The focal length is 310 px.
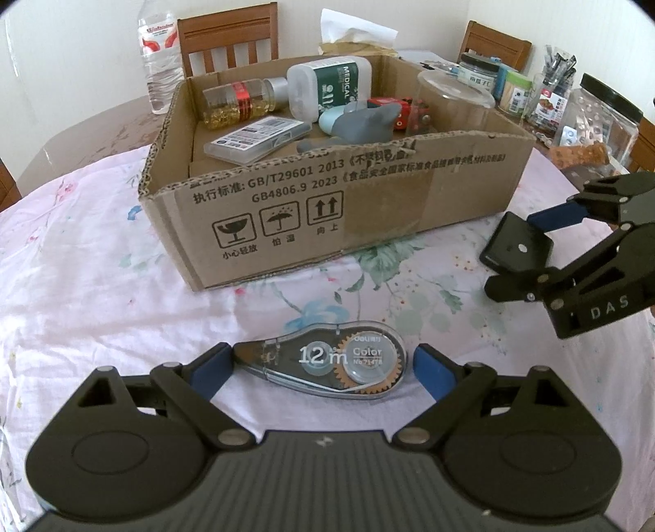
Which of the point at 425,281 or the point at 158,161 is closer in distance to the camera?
the point at 158,161

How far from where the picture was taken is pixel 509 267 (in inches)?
7.18

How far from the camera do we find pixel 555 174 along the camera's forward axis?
279 millimetres

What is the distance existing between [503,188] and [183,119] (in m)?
0.272

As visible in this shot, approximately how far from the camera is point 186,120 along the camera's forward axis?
0.237 meters

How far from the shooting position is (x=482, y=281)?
0.184 m

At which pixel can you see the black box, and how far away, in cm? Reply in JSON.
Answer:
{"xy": [518, 248], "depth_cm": 19.2}

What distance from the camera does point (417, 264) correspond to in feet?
0.630

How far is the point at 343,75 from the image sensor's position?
0.256m

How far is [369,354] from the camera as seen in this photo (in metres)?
0.143

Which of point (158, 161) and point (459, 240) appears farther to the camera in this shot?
point (459, 240)

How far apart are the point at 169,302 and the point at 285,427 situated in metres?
0.104

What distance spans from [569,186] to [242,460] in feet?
1.324

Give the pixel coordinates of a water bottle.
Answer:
[158,53]

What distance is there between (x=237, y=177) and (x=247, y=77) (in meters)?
0.245

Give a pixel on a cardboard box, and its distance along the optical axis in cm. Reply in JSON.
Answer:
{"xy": [369, 205], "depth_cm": 16.5}

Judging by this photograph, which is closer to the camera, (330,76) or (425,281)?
(425,281)

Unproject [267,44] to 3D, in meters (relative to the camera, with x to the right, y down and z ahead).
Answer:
(-0.214, -0.873, 0.898)

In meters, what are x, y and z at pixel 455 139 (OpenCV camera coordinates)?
(0.072, -0.074, 0.145)

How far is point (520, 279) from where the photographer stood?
5.77 inches

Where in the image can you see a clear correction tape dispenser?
[328,360]
